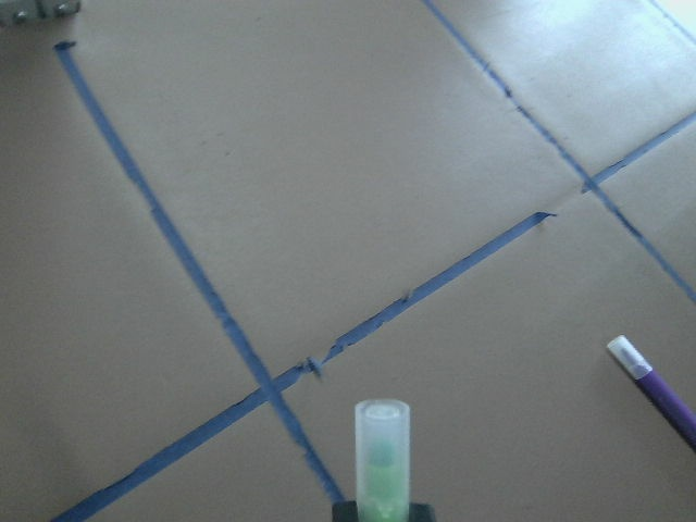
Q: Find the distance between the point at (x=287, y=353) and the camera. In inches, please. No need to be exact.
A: ~14 in
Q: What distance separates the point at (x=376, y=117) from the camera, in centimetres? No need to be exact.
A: ~46 cm
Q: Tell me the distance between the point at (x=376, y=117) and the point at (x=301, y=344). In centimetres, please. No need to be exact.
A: ~22 cm
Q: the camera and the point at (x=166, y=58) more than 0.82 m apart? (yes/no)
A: No
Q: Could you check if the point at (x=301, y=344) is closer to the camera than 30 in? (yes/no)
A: Yes
